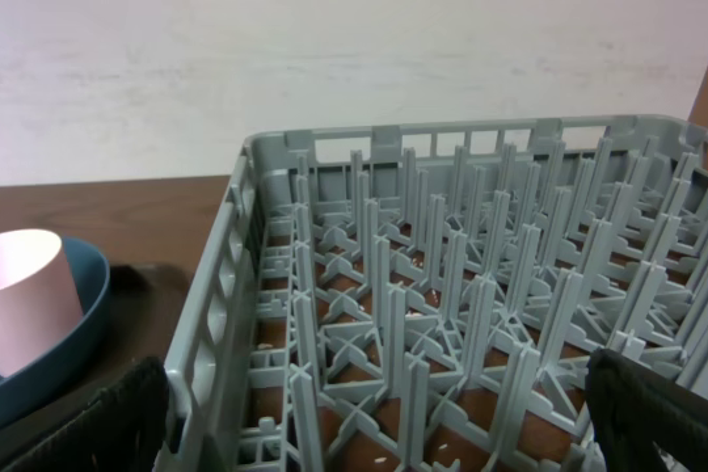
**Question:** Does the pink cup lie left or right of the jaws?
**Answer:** From what I can see, left.

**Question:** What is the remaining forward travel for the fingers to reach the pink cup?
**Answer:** Something like 13.8 centimeters.

